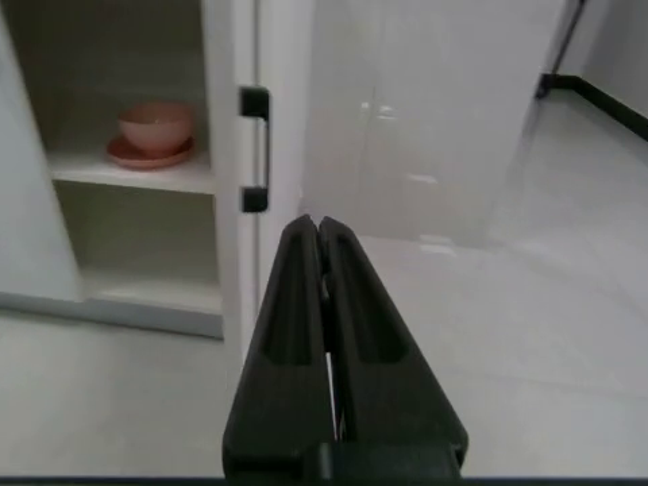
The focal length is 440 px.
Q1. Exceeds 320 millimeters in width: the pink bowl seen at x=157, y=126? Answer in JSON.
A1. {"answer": false}

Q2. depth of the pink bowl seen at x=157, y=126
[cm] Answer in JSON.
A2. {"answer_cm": 78}

